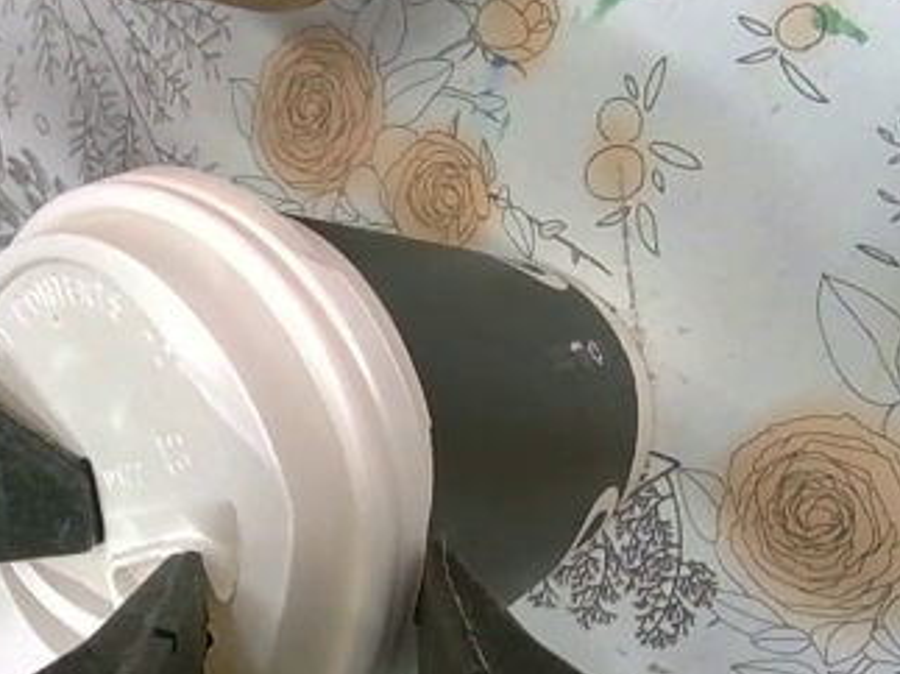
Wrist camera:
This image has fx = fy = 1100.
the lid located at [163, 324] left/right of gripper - Left
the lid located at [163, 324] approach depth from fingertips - 1.8 centimeters
